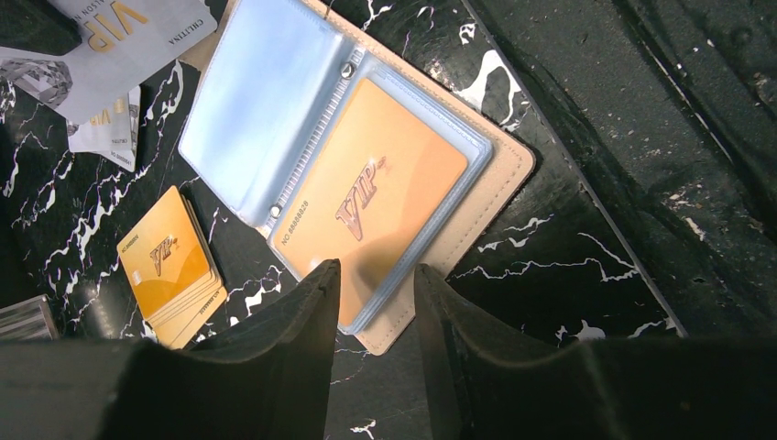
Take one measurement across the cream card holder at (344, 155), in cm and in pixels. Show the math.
Physical size ≈ 9.9 cm
Edges: (269, 244), (403, 60)
Size in the image = √((403 − 269)² + (244 − 60)²) = 228 px
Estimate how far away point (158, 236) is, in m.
0.239
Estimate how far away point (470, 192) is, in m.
0.137
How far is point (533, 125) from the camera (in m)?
0.128
